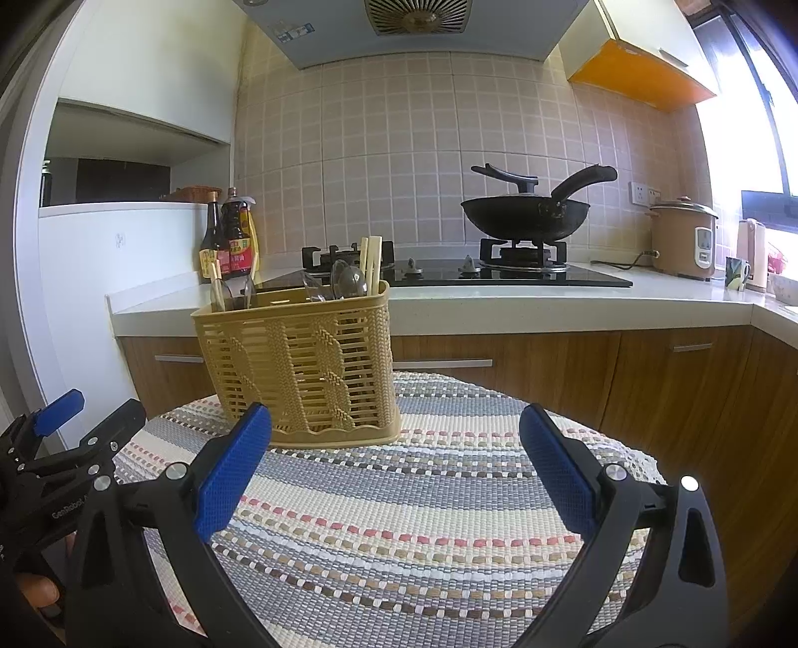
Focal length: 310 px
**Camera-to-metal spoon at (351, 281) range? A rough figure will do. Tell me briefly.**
Maybe 29 centimetres.

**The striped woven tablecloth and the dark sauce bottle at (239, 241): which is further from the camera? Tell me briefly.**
The dark sauce bottle, I'd say.

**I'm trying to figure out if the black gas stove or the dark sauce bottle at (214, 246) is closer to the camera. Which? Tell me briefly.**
The black gas stove is nearer the lens.

